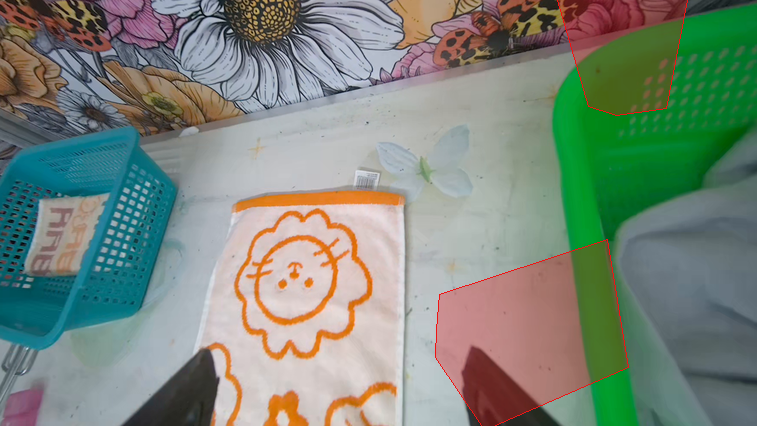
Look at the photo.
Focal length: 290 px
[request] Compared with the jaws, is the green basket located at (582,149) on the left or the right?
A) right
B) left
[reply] A
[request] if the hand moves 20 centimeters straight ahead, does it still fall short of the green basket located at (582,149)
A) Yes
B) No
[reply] B
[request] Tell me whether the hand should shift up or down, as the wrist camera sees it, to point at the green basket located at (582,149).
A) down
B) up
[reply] B
